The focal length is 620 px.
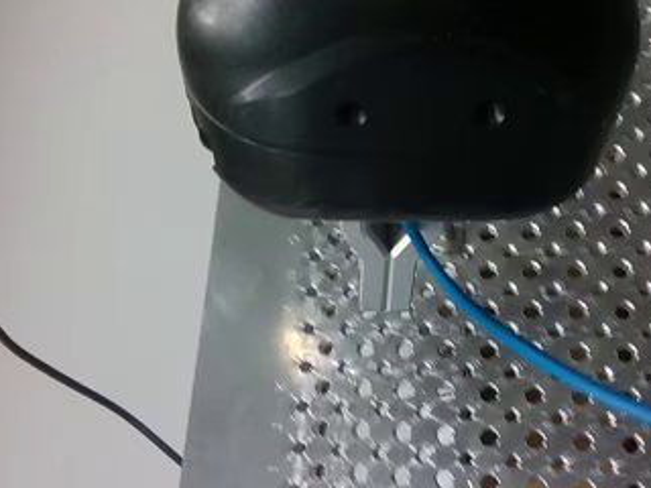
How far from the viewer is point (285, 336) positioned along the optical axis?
0.327 m

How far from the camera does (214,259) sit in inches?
13.88

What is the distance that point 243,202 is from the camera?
360mm

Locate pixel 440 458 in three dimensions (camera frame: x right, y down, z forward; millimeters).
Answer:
(54, 101, 289)

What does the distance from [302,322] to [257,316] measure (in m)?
0.026

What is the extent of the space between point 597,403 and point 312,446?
136mm

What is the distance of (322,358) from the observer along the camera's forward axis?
31.9 centimetres

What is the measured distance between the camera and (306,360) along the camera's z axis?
32.0 cm

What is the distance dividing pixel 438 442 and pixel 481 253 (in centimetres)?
9.6

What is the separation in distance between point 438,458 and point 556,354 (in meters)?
0.074

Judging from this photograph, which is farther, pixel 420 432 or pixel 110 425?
pixel 110 425

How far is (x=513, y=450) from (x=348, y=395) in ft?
0.268

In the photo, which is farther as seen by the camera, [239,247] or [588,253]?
[239,247]

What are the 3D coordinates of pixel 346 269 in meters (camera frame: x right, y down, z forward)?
(0.011, 0.014, 0.330)

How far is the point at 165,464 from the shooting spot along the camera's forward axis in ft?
1.136

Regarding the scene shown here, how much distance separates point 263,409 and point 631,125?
23.8 centimetres

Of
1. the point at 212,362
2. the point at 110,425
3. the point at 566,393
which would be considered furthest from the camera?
the point at 110,425

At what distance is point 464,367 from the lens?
300 millimetres

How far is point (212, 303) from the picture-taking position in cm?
34.4

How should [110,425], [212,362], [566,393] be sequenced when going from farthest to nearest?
1. [110,425]
2. [212,362]
3. [566,393]

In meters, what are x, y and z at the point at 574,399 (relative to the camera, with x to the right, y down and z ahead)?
(0.115, 0.072, 0.283)

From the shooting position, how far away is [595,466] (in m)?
0.271

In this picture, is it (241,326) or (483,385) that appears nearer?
(483,385)
